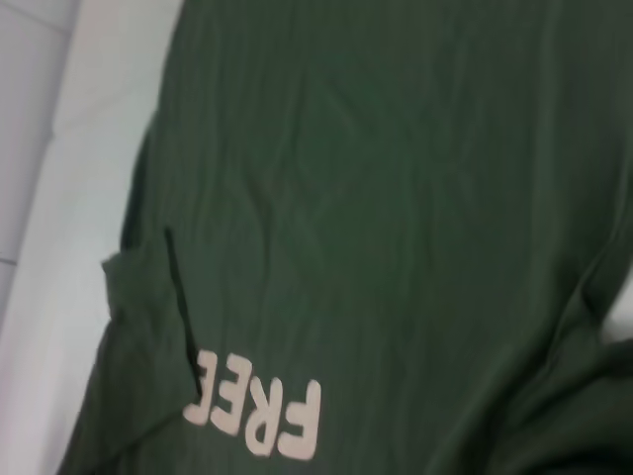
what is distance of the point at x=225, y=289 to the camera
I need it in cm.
46.7 cm

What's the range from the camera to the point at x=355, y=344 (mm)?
353 mm

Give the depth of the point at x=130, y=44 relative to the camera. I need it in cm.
76.6 cm

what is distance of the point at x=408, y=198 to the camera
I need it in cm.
35.2 cm

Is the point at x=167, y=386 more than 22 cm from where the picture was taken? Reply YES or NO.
YES

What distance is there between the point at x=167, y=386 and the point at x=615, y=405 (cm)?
35.2 cm

